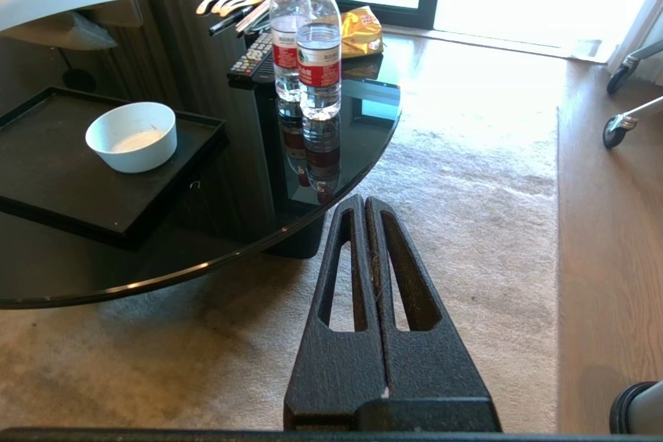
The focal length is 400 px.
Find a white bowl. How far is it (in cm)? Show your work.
Pixel: (131, 134)
Opposite edges: (86, 141), (175, 135)
Size in the image = sqrt((175 - 86)^2 + (141 - 135)^2) = 89 px
Real size: about 12.2 cm
Depth = focal length * real size / size in the image = 400 * 12.2 / 89 = 54.8 cm
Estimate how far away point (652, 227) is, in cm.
105.5
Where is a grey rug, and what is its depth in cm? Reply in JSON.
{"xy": [169, 358], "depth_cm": 82.3}
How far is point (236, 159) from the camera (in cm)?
58.0
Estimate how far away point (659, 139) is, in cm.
129.8
